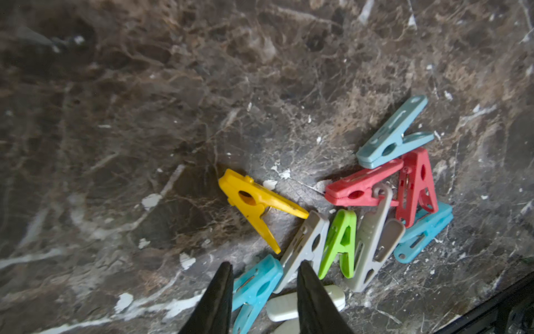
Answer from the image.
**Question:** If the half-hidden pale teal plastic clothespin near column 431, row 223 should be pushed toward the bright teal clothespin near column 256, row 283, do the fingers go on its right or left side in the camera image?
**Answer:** right

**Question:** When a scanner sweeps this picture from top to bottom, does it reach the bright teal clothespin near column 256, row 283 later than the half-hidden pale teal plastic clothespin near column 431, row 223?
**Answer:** yes

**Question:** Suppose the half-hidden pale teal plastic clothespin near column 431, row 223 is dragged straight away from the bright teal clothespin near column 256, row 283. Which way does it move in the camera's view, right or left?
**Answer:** right

